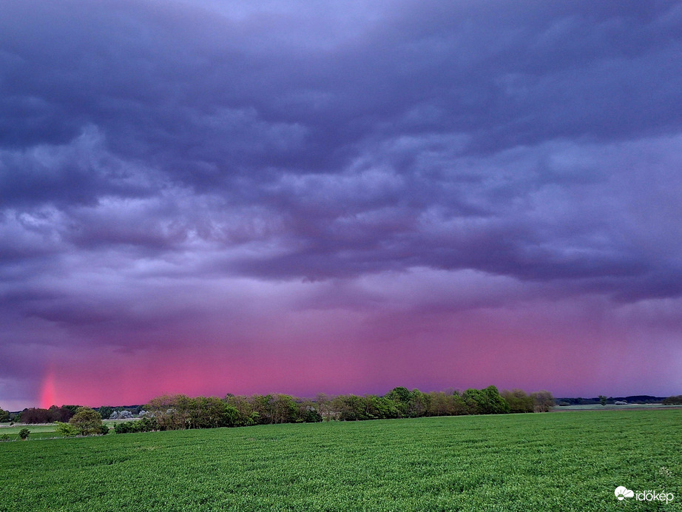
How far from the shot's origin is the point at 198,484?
24938 mm

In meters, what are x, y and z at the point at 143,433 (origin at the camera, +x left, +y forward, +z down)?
(34.22, 70.56, 30.88)

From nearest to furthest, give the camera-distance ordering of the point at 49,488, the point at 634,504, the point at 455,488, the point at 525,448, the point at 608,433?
the point at 634,504 < the point at 455,488 < the point at 49,488 < the point at 525,448 < the point at 608,433

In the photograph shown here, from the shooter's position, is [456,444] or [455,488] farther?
[456,444]

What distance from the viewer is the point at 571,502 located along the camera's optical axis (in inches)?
689

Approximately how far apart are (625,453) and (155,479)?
3294 centimetres

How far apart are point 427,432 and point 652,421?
37502mm

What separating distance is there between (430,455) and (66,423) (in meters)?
77.0

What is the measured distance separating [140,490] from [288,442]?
25812mm

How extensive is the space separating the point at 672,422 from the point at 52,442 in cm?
9191

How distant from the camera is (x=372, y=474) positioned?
83.1 feet

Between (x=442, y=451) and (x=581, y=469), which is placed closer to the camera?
(x=581, y=469)

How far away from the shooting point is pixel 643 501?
17156 millimetres

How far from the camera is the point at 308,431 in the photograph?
2532 inches

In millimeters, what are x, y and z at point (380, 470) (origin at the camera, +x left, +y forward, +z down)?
(-2585, 26547, 13986)

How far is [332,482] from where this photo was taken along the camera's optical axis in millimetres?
23766

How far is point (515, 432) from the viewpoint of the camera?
50.3 metres

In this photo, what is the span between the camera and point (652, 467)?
23.3m

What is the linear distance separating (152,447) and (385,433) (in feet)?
96.4

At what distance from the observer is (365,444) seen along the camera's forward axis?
42281mm

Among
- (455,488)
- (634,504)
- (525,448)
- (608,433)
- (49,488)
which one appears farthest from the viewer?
(608,433)

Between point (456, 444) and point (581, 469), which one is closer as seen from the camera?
point (581, 469)

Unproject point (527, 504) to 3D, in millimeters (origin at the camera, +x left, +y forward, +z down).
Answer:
(-8056, 17531, 10704)
